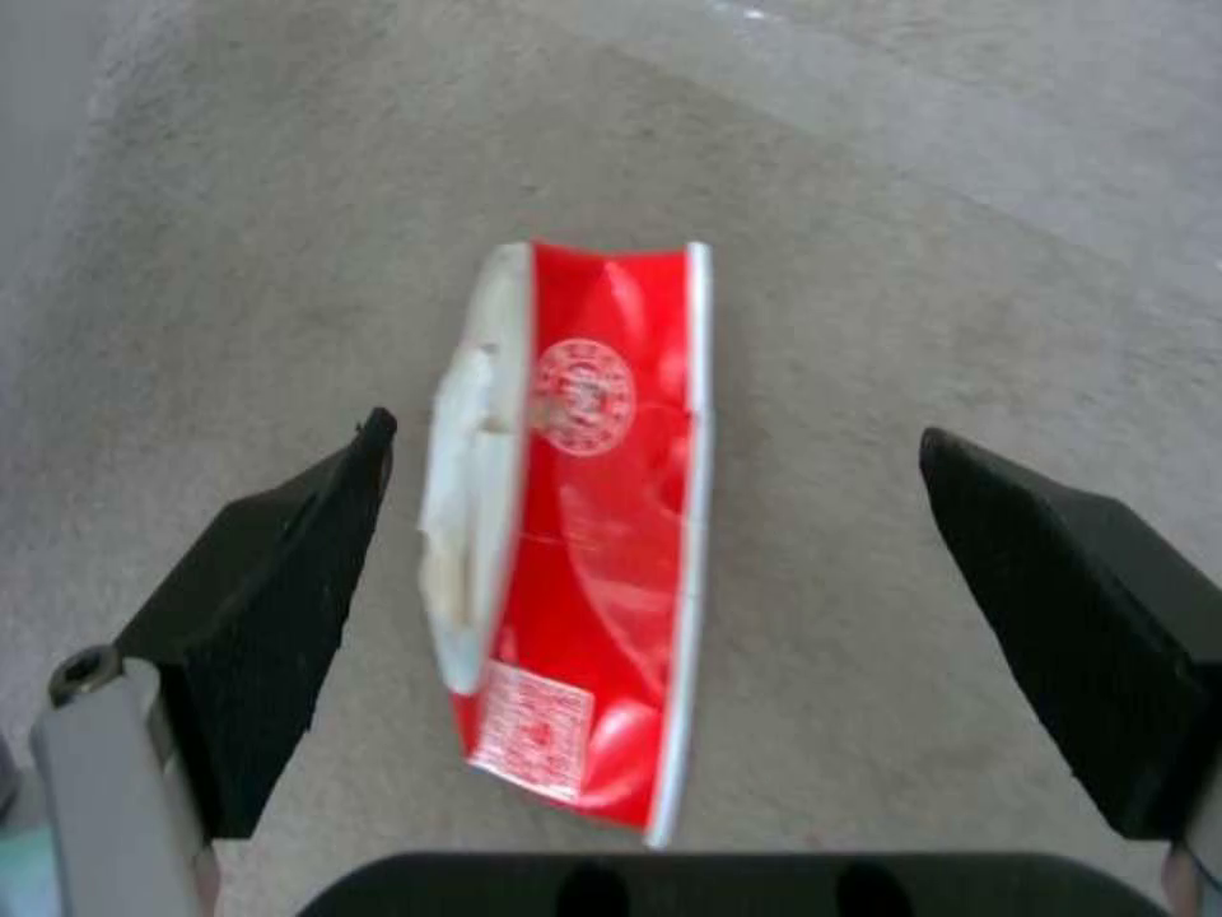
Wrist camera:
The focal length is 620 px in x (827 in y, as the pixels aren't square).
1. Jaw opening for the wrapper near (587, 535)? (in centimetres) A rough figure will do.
For the wrapper near (587, 535), the width is 10 cm.
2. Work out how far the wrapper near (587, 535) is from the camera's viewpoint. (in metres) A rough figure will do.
The distance between the lens and the wrapper near (587, 535) is 0.21 m.
